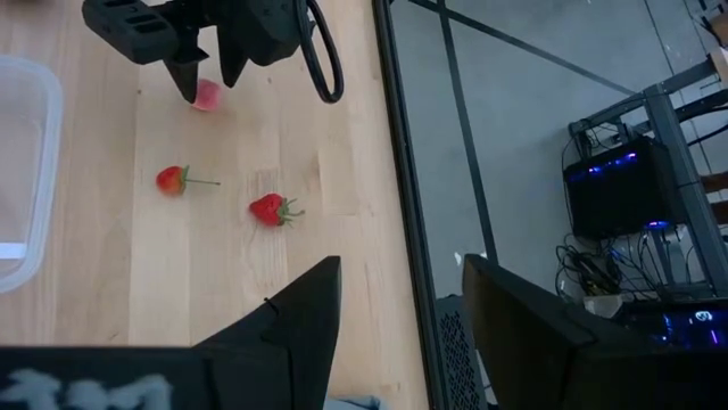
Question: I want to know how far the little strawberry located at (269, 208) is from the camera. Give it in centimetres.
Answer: 36.8

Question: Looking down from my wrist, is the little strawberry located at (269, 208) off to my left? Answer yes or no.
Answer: Yes.

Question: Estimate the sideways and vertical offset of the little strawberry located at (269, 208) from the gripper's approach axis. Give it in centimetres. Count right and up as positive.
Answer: -10.6, -7.5

